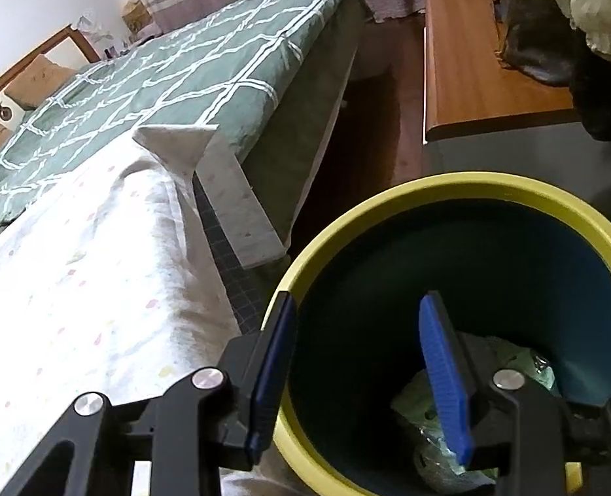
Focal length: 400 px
### Relative to the camera, is the spot at pixel (367,312) farther off than the spot at pixel (403,159)?
(A) Yes
(B) No
B

### Work out how far the spot at pixel (445,406) is from the camera's viewpoint.
(A) 16.8 centimetres
(B) 8.0 centimetres
B

### How far off is the spot at pixel (469,76) from whoever took this picture?
(A) 257.8 centimetres
(B) 58.1 centimetres
(C) 122.4 centimetres
B

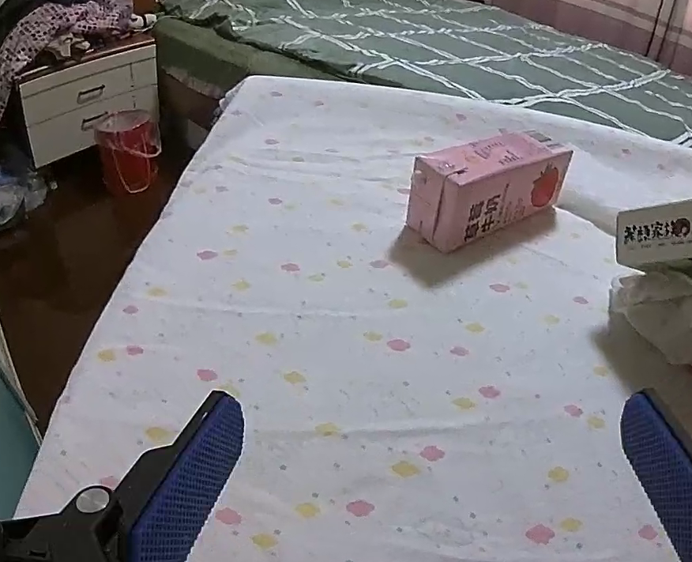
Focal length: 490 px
### Relative to the camera, is the spot at pixel (684,301) farther off than the spot at pixel (593,306)?
(A) No
(B) Yes
A

### Work out how far the spot at pixel (586,115) is from the camera's viewpoint.
(A) 65.3 centimetres
(B) 104.6 centimetres
(C) 25.4 centimetres
(D) 40.7 centimetres
B

### How far off is the spot at pixel (516,18) from whoever took this picture?
(A) 219.2 centimetres
(B) 474.8 centimetres
A

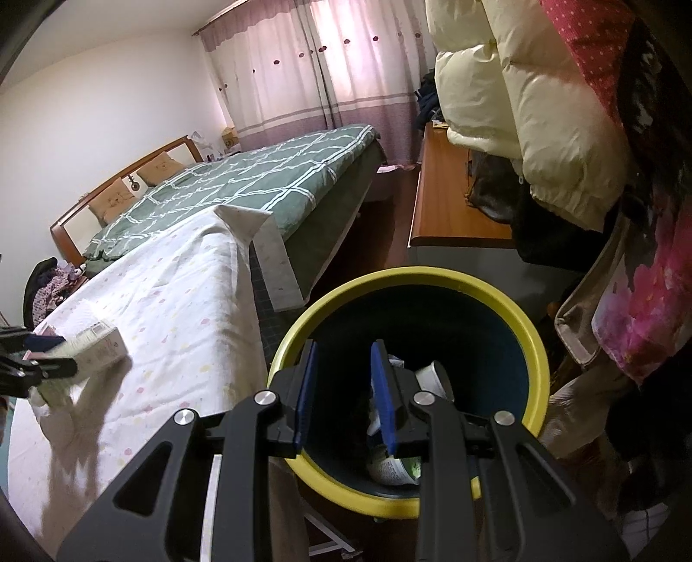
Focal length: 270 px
### Relative to the camera, is the spot at pixel (175,258) farther off than the spot at pixel (512,304)?
(A) No
(B) Yes
B

### Work out how far the spot at pixel (238,376) is from the camera's viewpoint.
(A) 28.9 centimetres
(B) 18.7 centimetres
(C) 7.8 centimetres
(D) 12.1 centimetres
B

### How far off is the spot at pixel (459,167) from whoever took this picture?
(A) 81.1 centimetres
(B) 40.5 centimetres
A

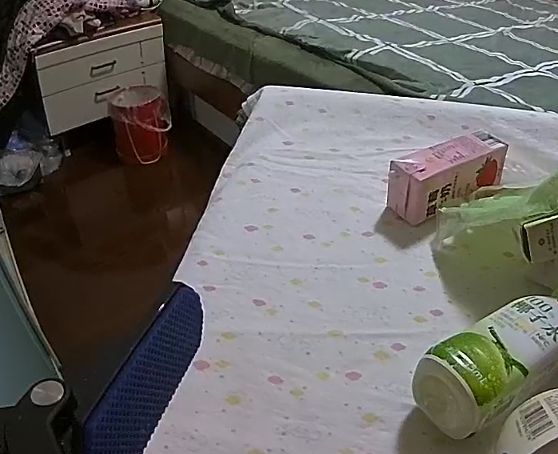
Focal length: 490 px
### Relative to the camera, is the spot at pixel (451,69) farther off than the spot at pixel (255,264)?
(A) No
(B) Yes
B

### Work out how far the spot at pixel (436,423) is from the camera's viewpoint.
(A) 26.1 centimetres
(B) 12.9 centimetres
(C) 52.8 centimetres
A

### How far off is the spot at pixel (49,250) from whoever took this picture?
(A) 158.5 centimetres
(B) 72.8 centimetres
(C) 344.7 centimetres
(D) 749.9 centimetres
A

